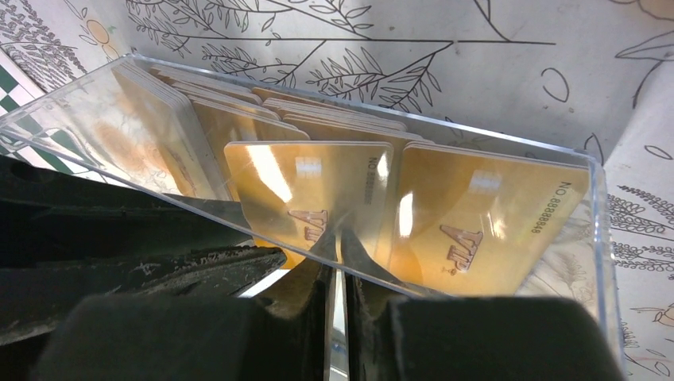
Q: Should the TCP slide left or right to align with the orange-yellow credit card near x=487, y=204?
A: right
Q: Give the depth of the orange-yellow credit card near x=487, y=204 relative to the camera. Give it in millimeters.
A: 117
